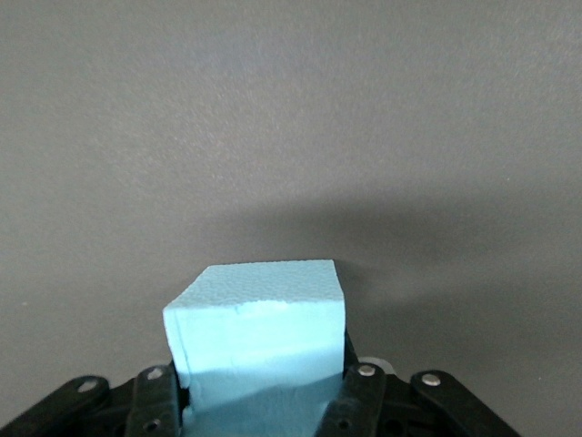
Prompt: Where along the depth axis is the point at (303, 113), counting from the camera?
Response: 15.8 centimeters

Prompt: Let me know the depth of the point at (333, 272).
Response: 14.3 centimeters

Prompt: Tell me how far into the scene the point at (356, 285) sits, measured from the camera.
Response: 16.6 centimeters

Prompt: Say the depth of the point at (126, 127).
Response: 16.2 centimeters

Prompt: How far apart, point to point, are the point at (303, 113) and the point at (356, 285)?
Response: 8.3 centimeters

